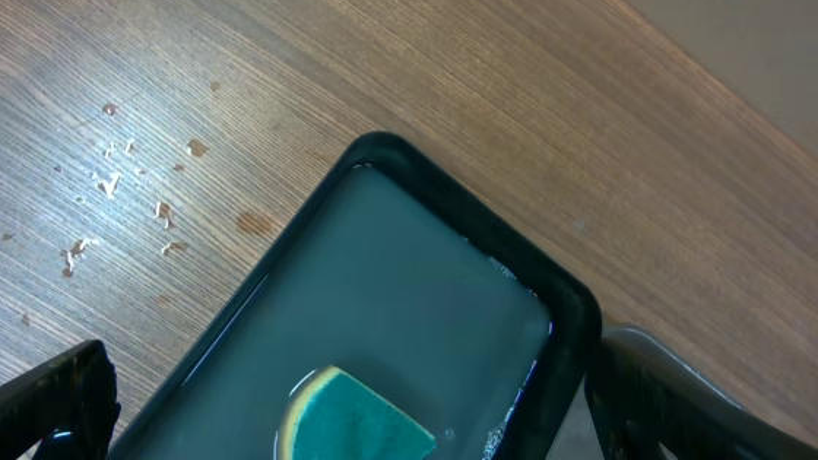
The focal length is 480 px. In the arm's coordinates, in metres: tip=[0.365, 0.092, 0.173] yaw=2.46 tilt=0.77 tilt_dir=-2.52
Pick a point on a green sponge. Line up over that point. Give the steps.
Green sponge: at (342, 424)
Spot straight below the gripper: (268, 345)
Error right in the image ≈ 0.035 m
Error up in the image ≈ -0.037 m
Image right, in the arm's axes = (cos(yaw), sin(yaw)) = (cos(2.46), sin(2.46)) = (-0.777, 0.630)
Image up, in the arm's axes = (-sin(yaw), cos(yaw)) = (-0.630, -0.777)
Move = error right × image right + error up × image up = 0.035 × (-0.777, 0.630) + (-0.037) × (-0.630, -0.777) = (-0.004, 0.051) m
Goal = tip + move = (0.365, 0.092) + (-0.004, 0.051) = (0.361, 0.143) m
Length of the move = √((-0.004)² + 0.051²) = 0.051 m
Lined up before the move (within 0.02 m)? 0.051 ≥ 0.02, so no
